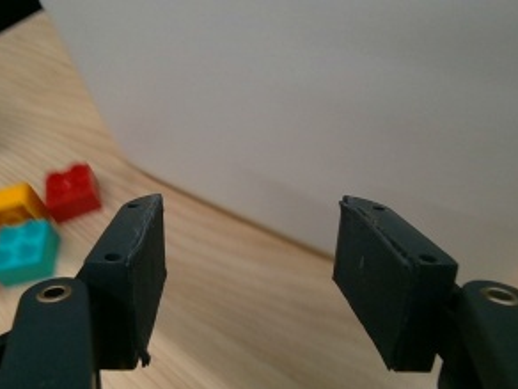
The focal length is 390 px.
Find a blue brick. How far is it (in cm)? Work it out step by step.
Position in the image: (25, 253)
Endpoints: (18, 226), (28, 279)
Apparent size = √((28 − 18)² + (279 − 226)²) = 54 px
True size ≈ 3.3 cm
Distance = focal length × true size / apparent size = 390 × 3.3 / 54 = 23.8 cm
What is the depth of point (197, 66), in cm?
14.8
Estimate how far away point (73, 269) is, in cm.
23.1
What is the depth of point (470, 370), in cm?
6.5
